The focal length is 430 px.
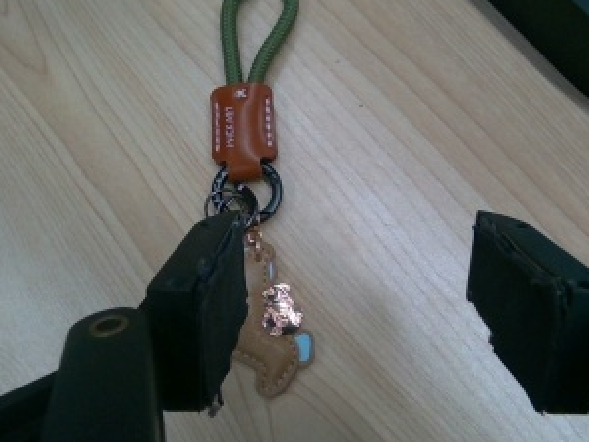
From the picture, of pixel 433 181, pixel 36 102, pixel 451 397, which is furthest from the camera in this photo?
pixel 36 102

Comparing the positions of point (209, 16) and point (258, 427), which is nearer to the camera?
point (258, 427)

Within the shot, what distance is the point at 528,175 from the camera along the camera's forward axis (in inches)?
6.72

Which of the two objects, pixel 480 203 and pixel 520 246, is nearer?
pixel 520 246

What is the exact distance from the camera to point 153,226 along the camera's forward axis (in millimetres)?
176

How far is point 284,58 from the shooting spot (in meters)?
0.192

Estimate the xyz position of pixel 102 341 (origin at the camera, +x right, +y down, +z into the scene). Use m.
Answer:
(-0.028, 0.018, 0.065)

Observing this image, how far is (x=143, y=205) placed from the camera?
0.179 metres

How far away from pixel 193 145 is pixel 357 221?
7.6 cm

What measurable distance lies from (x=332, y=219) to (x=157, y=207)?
71 mm

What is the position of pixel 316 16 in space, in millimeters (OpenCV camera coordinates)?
(10, -94, 197)

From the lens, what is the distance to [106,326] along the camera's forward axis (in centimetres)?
6.9

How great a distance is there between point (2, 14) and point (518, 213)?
0.248m

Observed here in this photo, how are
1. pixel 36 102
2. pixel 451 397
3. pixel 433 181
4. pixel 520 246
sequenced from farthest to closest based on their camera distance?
pixel 36 102 > pixel 433 181 > pixel 451 397 > pixel 520 246

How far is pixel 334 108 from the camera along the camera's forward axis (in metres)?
0.184

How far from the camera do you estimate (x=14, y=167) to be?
0.187 meters

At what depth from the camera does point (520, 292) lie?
7.6 centimetres

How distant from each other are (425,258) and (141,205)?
0.379 ft

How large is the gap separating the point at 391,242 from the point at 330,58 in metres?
0.087

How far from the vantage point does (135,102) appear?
0.628 feet

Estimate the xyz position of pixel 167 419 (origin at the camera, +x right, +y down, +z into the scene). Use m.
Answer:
(-0.045, 0.071, 0.157)

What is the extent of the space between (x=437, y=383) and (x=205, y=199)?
114 mm

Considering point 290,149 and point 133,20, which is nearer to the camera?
point 290,149
